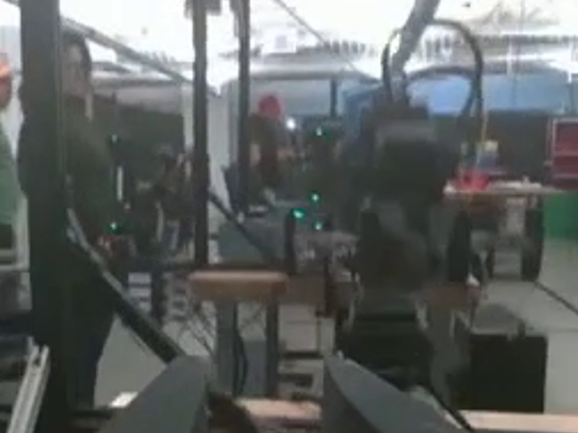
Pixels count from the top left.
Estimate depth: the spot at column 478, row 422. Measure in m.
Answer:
Its depth is about 0.89 m.
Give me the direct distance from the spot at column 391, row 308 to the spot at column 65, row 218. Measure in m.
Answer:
Just about 0.36 m.
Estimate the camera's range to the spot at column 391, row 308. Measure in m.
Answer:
It's about 0.74 m away.
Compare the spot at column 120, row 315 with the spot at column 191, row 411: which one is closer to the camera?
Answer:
That's the spot at column 191, row 411.
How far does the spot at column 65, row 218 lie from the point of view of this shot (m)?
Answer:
0.79 m.
